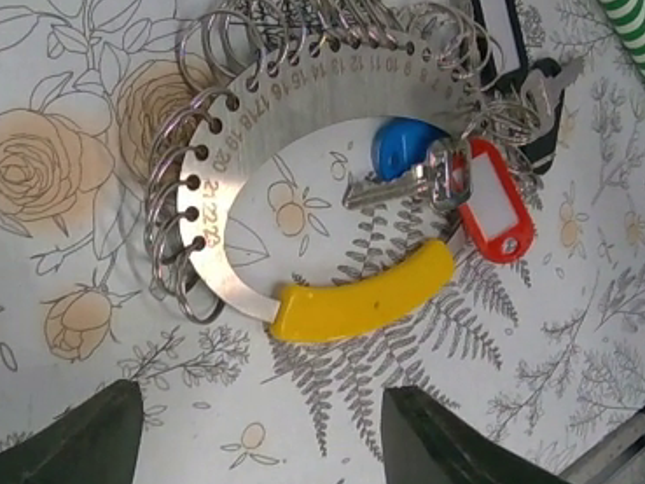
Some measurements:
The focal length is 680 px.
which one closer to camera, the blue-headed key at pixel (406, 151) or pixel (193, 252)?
Pixel (193, 252).
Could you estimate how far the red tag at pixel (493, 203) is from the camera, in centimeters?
Approx. 25.1 centimeters.
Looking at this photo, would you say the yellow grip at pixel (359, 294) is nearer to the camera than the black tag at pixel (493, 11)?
Yep.
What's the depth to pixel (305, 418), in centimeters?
Approx. 21.3 centimeters.
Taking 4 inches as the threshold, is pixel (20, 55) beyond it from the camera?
Yep.
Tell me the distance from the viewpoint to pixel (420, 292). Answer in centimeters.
Approx. 23.9 centimeters.
